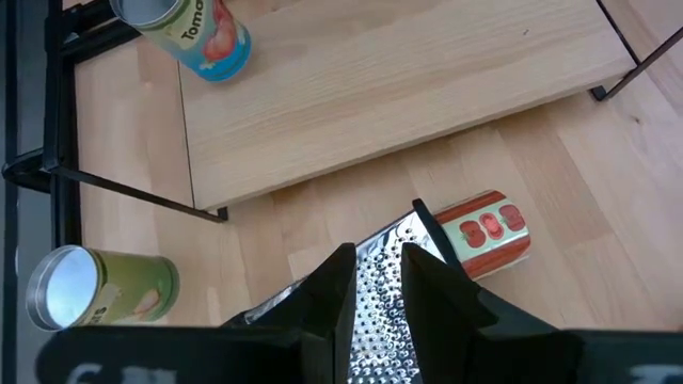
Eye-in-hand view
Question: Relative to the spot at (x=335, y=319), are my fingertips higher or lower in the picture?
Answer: In the picture, the fingertips appear higher than the spot at (x=335, y=319).

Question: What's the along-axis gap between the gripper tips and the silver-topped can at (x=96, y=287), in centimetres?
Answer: 13.2 centimetres from the fingertips.

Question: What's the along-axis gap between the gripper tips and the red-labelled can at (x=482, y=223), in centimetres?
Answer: 13.1 centimetres from the fingertips.

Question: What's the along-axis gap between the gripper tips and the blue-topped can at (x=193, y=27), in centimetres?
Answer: 20.9 centimetres from the fingertips.

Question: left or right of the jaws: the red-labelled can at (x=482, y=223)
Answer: That's right.

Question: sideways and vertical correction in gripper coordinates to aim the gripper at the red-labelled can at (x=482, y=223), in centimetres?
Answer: The alignment correction needed for the red-labelled can at (x=482, y=223) in the gripper frame is 8.9 centimetres to the right and 4.9 centimetres down.

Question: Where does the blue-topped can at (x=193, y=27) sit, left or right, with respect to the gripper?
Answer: I'm going with left.

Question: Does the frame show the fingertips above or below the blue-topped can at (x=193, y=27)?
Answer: The fingertips appear below the blue-topped can at (x=193, y=27) in the frame.

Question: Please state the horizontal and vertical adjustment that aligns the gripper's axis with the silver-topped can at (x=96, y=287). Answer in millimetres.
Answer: It's 207 millimetres to the left and 105 millimetres down in the gripper's frame.

